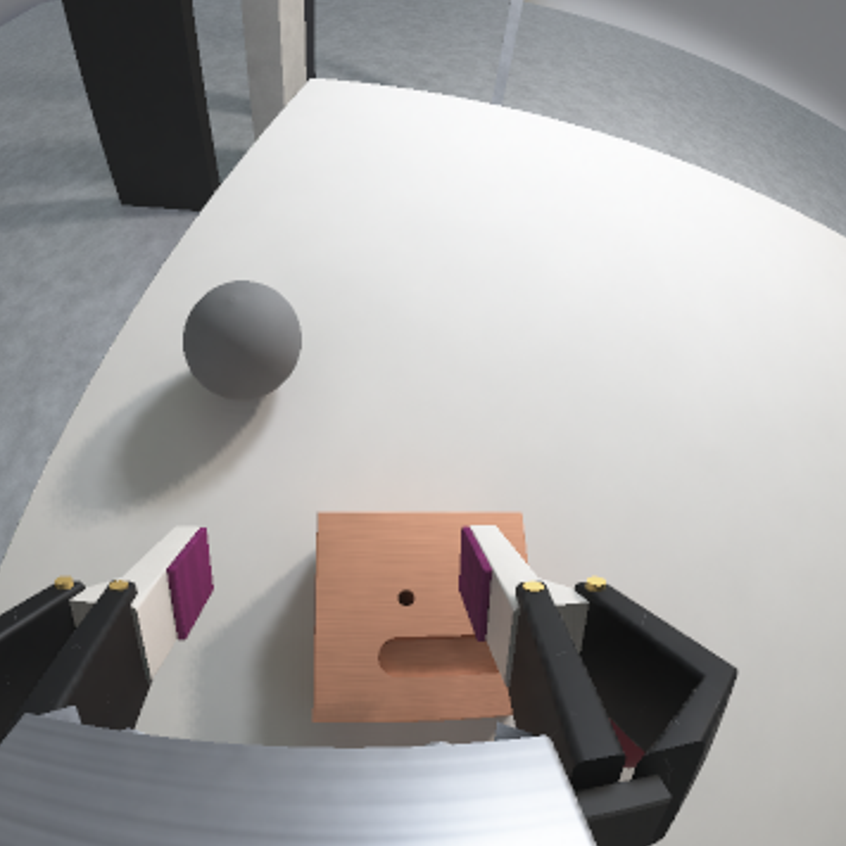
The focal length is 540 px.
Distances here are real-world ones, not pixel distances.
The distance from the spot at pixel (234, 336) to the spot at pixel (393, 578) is 12 cm.
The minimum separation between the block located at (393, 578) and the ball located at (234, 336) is 7 cm.
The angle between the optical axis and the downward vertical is 32°.
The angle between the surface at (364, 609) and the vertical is 90°.
